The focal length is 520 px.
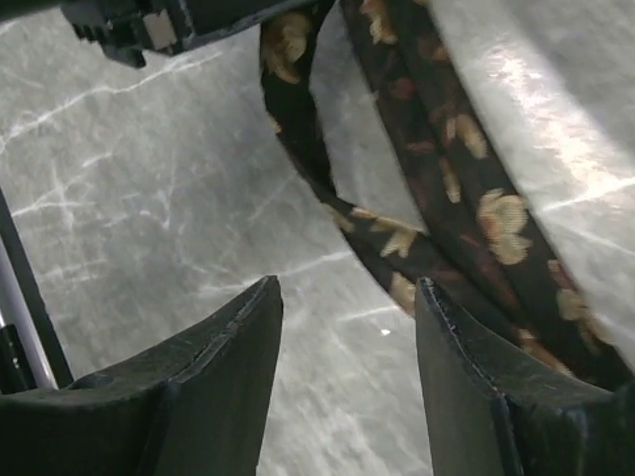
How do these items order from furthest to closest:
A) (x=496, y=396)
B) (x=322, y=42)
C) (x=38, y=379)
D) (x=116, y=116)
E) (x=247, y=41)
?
(x=38, y=379) > (x=116, y=116) > (x=247, y=41) > (x=322, y=42) > (x=496, y=396)

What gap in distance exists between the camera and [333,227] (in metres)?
0.254

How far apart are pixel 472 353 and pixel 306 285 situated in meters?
0.175

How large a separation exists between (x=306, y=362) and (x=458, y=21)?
6.98 inches

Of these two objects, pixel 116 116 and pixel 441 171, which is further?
pixel 116 116

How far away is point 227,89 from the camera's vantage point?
28.9 centimetres

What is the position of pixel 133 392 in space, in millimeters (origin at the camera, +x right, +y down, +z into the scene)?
(-24, 21, 71)

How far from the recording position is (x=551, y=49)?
0.674ft

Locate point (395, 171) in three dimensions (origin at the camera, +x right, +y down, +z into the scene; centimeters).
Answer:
(3.7, -3.1, 23.9)

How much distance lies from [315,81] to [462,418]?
213mm

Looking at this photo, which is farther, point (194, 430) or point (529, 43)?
point (529, 43)

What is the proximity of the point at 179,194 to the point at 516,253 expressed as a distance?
0.625 feet

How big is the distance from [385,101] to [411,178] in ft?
0.123

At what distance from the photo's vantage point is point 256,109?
0.279 metres

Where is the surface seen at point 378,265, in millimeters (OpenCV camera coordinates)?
(28, 12, 234)

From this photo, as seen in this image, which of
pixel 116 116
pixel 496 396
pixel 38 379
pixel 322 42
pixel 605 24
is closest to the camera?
pixel 496 396

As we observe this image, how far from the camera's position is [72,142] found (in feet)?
1.149

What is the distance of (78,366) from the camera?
13.48 inches

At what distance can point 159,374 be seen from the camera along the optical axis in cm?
8.3

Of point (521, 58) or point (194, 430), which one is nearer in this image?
point (194, 430)

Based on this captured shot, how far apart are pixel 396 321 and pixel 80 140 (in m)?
0.242

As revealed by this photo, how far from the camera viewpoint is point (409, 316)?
0.767 feet

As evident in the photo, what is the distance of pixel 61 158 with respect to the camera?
356 mm
